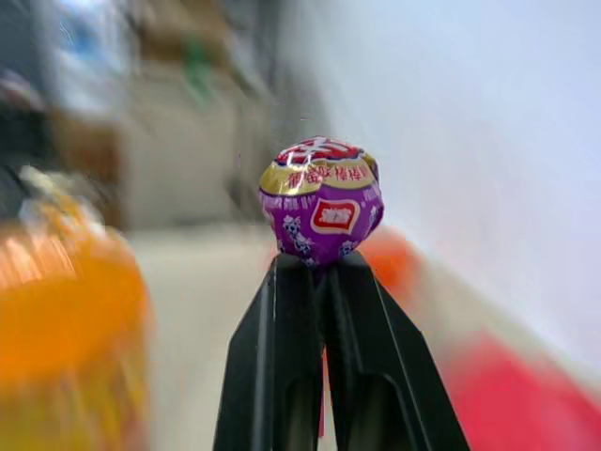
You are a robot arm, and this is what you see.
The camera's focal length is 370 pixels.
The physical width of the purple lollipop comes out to 2.6cm.
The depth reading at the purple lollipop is 7.6cm.
